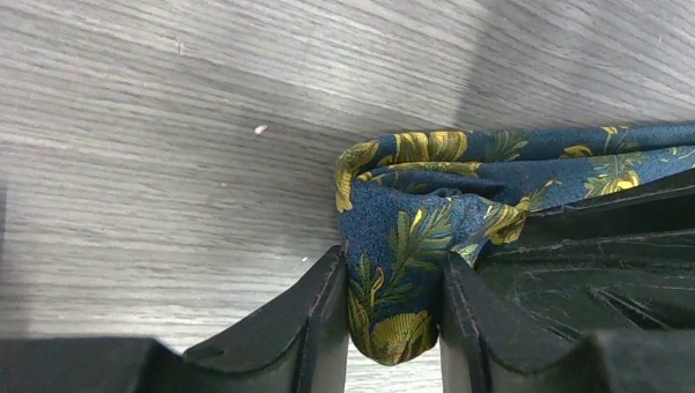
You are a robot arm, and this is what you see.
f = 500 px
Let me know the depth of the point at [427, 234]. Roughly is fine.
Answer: 12cm.
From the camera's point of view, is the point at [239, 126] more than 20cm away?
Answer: No.
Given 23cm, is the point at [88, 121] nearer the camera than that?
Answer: Yes.
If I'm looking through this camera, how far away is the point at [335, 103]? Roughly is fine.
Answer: 15cm.
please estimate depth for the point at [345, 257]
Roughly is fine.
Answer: 12cm.
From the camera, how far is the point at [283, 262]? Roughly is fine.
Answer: 16cm.
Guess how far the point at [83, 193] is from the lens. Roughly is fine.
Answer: 13cm.
